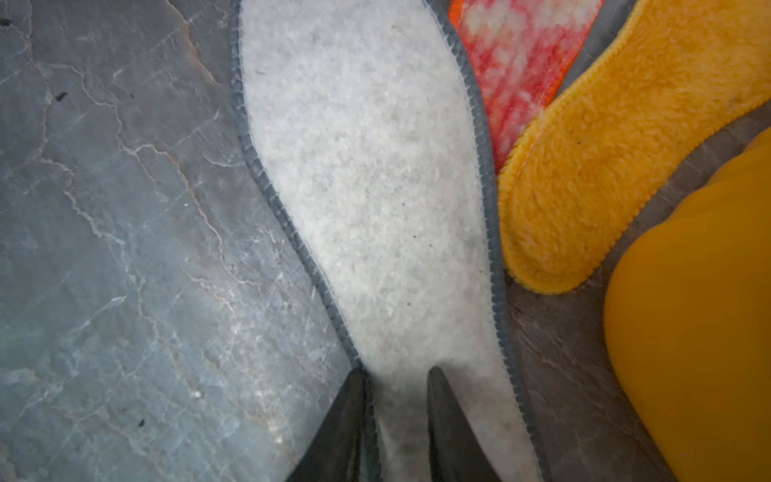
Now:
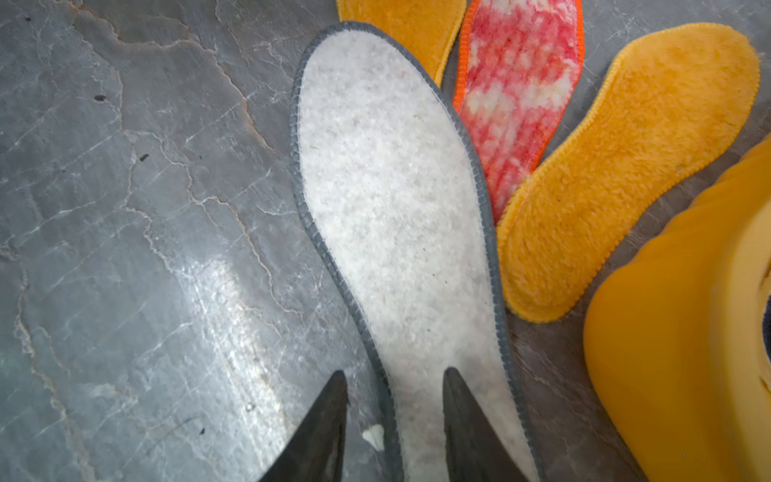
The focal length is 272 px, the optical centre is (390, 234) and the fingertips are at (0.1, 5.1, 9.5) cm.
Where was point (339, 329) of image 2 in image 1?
[304, 304]
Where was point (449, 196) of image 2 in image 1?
[438, 135]
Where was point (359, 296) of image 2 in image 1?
[323, 263]
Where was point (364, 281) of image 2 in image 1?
[328, 245]
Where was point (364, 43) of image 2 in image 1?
out of view
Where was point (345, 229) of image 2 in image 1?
[302, 179]
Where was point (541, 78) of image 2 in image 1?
out of view
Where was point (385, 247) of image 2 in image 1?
[354, 202]
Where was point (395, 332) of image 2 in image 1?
[368, 306]
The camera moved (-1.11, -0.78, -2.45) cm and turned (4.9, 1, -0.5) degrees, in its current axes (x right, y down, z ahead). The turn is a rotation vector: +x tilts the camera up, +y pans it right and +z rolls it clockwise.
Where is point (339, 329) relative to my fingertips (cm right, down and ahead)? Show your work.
Match in image 1: (304, 304)
Lens distortion: small
Without the rotation = (304, 304) rotated by (-4.9, -1, 0.5) degrees = (296, 329)
Disparity in x = 296 - 339 = -43 px
Pixels from centre = 296 - 390 = -94 px
Depth = (focal length · move right - pixels from centre · move ahead) / disparity = (272 · (-1.11) - (-94) · (-2.45)) / (-43) = (-301.92 - 230.3) / (-43) = -532.22 / (-43) = 12.4 cm
Right of the camera ≈ -2.4 cm
Down from the camera ≈ 4.1 cm
From the fingertips = (right, down, depth) - fingertips = (-2.4, 4.1, 12.4) - (0.1, 5.1, 9.5) = (-2.5, -1.0, 2.9) cm
Between the fingers? no
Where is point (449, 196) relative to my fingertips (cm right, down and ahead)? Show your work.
Match in image 1: (438, 135)
Lens distortion: small, but non-square pixels can throw off triangulation
Estimated depth ≈ 12.4 cm
Right of the camera = (x - centre x) · depth / focal length = (449 - 390) · 12.4 / 272 = 2.7 cm
Down from the camera = (y - centre y) · depth / focal length = (196 - 234) · 12.4 / 272 = -1.7 cm
From the fingertips = (right, down, depth) - fingertips = (2.7, -1.7, 12.4) - (0.1, 5.1, 9.5) = (2.6, -6.8, 2.9) cm
Between the fingers? no
